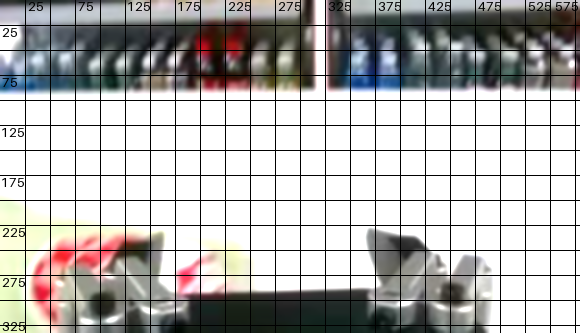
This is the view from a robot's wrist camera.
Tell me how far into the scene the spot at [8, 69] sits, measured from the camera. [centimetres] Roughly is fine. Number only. 146
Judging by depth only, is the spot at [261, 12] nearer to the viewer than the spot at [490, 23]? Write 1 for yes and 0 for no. 1
